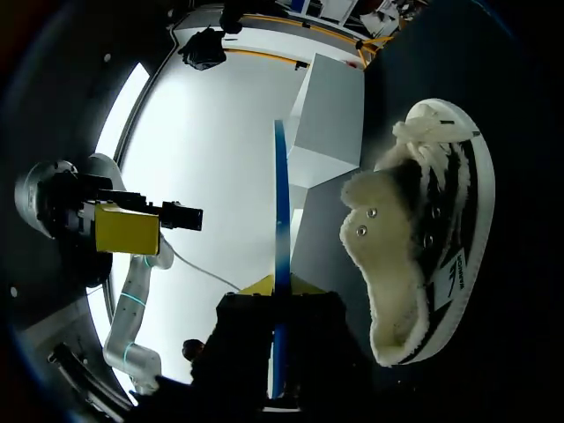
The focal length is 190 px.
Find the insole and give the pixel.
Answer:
(279, 265)

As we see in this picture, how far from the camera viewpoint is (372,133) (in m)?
0.31

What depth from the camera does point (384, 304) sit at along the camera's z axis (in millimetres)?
122

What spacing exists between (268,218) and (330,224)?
1191 millimetres

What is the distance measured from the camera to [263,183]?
1586 millimetres

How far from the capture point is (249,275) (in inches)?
62.89

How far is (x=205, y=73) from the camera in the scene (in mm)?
1460

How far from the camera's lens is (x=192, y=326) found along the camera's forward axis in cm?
149.8

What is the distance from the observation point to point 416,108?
114 millimetres

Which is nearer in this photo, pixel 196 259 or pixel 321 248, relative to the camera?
pixel 321 248

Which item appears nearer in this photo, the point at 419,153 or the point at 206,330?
the point at 419,153

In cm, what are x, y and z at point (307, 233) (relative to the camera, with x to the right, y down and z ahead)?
(8.0, 7.8, 61.4)

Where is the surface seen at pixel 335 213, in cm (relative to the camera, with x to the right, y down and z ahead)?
(12.2, 0.9, 42.4)

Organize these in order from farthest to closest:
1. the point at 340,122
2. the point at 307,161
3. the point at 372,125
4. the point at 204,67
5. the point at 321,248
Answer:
1. the point at 204,67
2. the point at 321,248
3. the point at 307,161
4. the point at 340,122
5. the point at 372,125

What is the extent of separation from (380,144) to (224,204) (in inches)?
56.58

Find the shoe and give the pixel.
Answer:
(422,238)

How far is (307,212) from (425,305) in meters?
0.58

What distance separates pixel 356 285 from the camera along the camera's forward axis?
0.27 meters

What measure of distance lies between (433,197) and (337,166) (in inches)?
12.32
